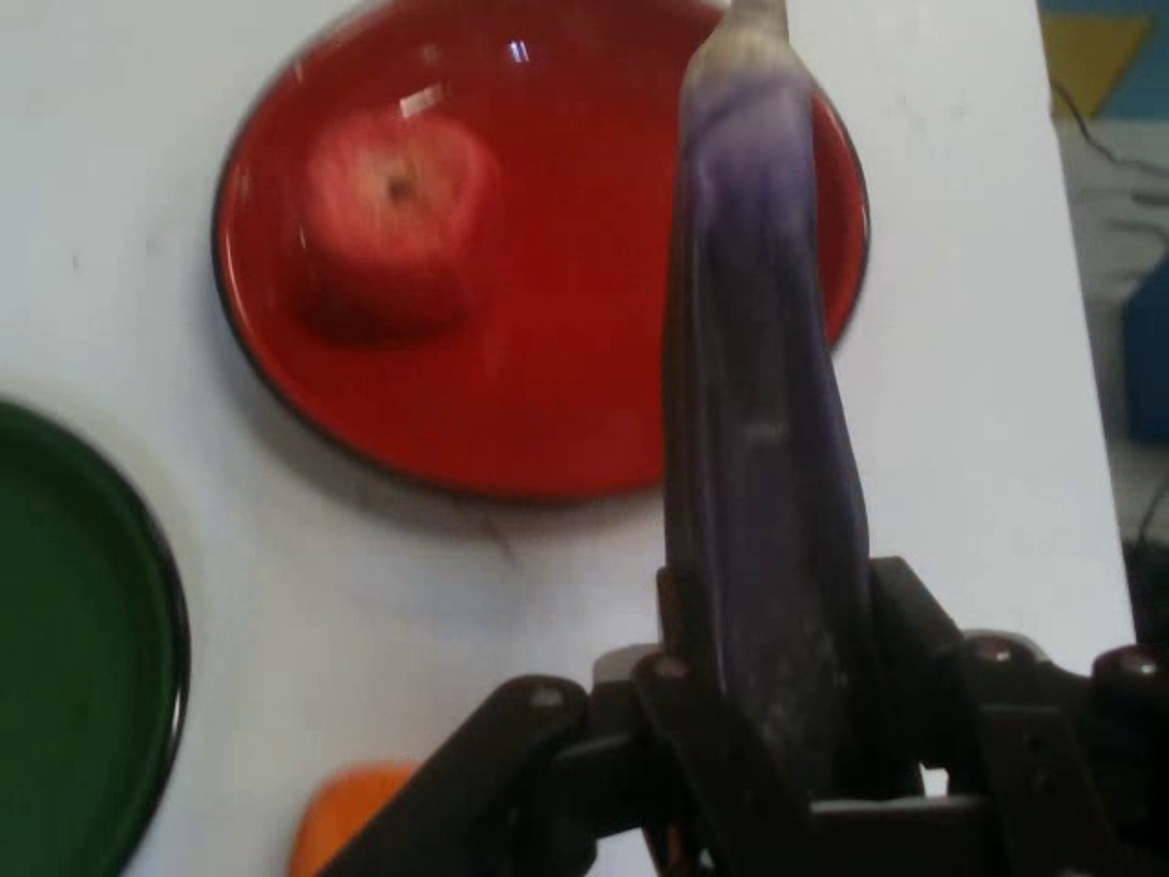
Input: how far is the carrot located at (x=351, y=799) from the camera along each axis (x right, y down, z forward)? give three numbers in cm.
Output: (-6.6, 10.3, 31.5)
